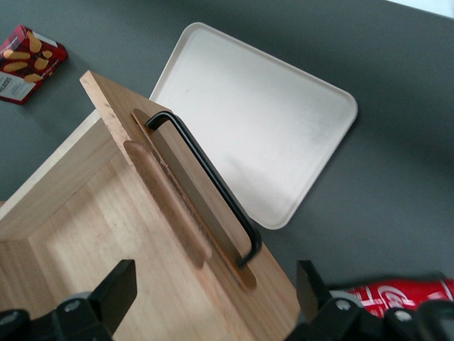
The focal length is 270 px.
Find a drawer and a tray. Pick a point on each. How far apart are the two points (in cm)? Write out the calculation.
Drawer: pixel (113, 234), depth ≈ 34.4 cm
Tray: pixel (262, 121), depth ≈ 50.4 cm
Offset across the image ≈ 27.0 cm
Depth offset = 50.4 - 34.4 = 16.0 cm
Distance = √(offset across the image² + depth offset²) = √(27.0² + 16.0²) = 31.4 cm
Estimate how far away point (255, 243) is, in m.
0.205
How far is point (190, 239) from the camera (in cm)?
18.9
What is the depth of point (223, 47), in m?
0.532
